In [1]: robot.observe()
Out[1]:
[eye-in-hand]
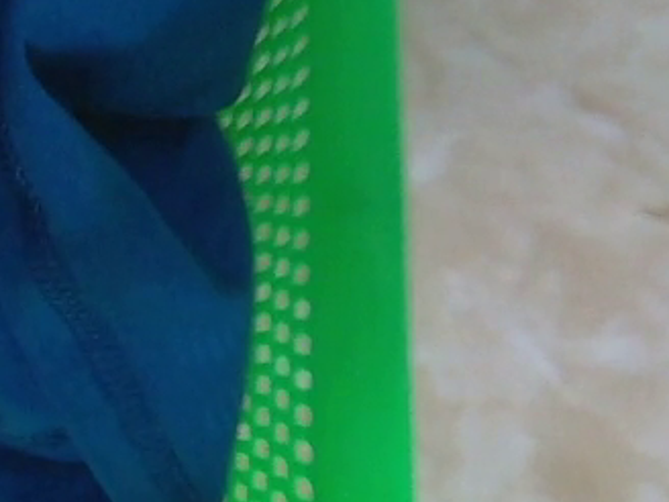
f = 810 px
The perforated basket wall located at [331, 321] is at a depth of 16cm.
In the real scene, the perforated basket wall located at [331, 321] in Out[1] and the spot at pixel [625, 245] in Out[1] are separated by 17cm, point to point.
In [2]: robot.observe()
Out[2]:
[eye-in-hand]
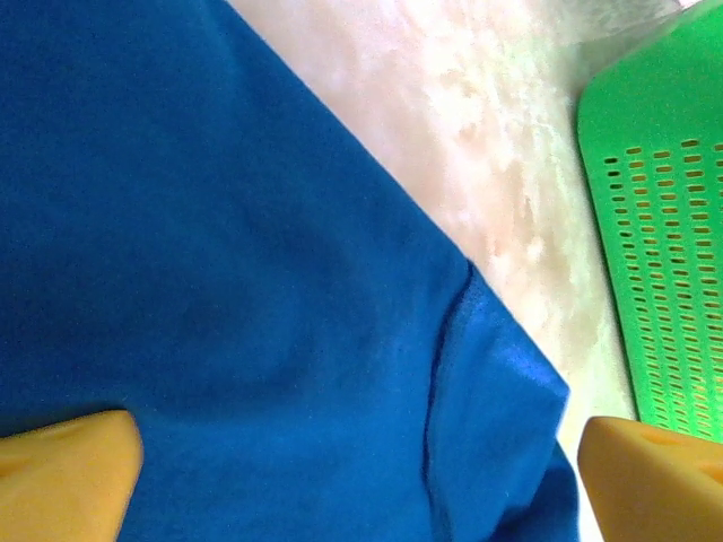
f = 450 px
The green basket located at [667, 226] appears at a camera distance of 23cm.
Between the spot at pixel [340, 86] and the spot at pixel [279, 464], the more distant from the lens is the spot at pixel [340, 86].
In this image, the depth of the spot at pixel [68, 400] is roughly 9cm.
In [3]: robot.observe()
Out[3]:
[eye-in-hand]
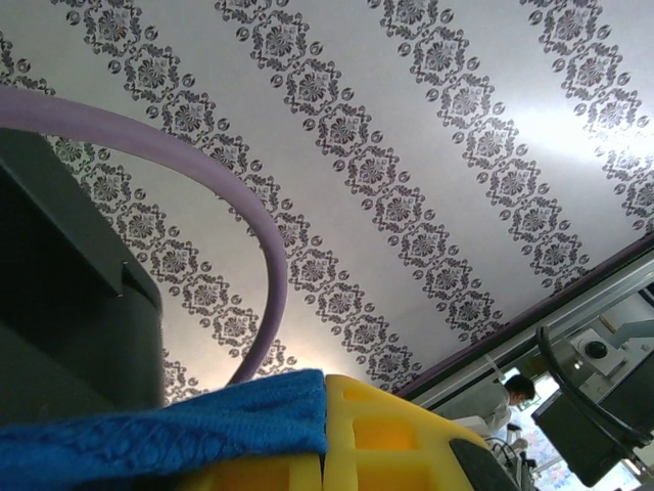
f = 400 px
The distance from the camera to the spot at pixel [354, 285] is 54cm.
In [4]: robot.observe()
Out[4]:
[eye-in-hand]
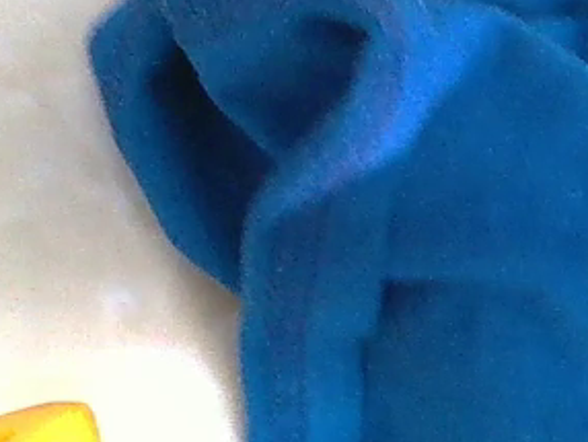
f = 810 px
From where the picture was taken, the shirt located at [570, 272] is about 13cm away.
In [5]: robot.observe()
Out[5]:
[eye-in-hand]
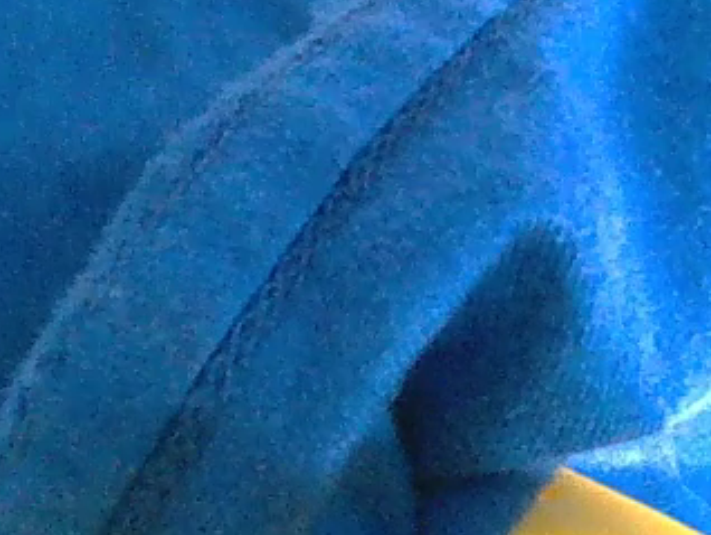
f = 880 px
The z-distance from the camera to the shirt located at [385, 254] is 6cm.
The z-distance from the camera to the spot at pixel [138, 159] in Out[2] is 10cm.
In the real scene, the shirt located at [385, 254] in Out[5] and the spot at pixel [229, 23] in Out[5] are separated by 11cm, point to point.
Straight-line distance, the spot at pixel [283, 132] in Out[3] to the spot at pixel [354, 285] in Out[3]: 22cm.
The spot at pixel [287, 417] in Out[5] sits 6cm from the camera.
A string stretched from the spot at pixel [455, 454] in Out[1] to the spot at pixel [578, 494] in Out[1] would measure 4cm.
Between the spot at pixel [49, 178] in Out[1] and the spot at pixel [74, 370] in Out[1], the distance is 4cm.
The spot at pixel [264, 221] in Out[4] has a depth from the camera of 14cm.
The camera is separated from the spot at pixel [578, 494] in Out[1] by 26cm.
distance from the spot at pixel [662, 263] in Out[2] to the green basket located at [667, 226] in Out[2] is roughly 2cm
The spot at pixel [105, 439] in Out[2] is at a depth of 8cm.
